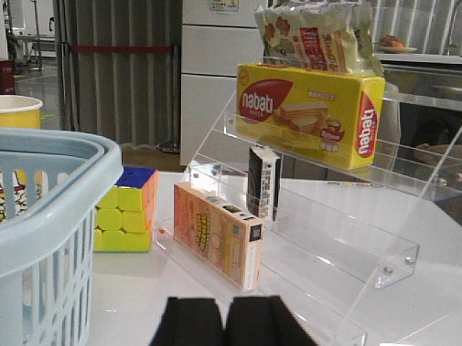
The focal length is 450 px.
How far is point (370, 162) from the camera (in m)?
0.47
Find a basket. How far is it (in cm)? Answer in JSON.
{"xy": [8, 282], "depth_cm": 21.0}
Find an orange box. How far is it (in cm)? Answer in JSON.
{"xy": [316, 114], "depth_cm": 47.7}
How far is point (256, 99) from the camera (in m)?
0.55
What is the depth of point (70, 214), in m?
0.24
